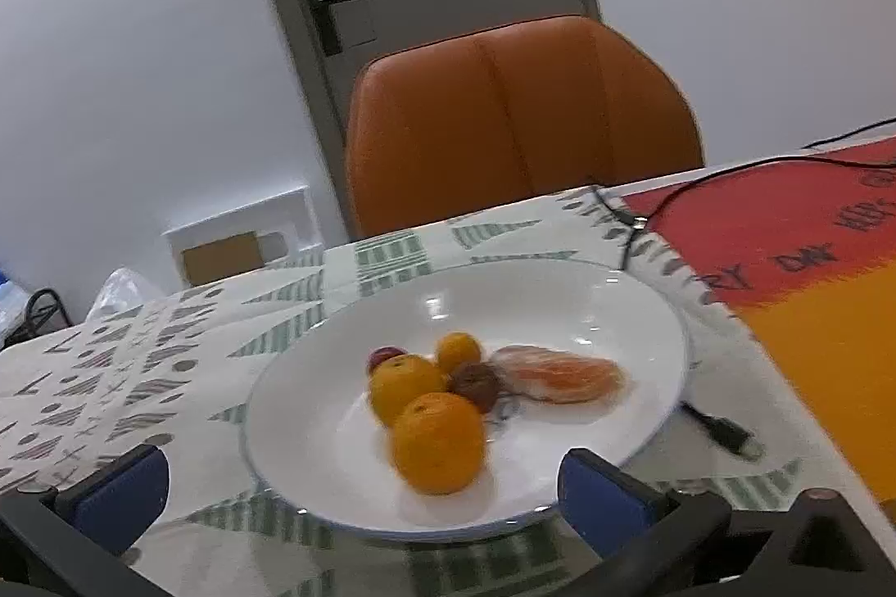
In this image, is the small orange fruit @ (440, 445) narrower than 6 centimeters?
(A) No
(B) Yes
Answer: B
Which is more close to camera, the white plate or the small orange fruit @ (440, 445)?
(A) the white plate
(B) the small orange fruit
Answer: B
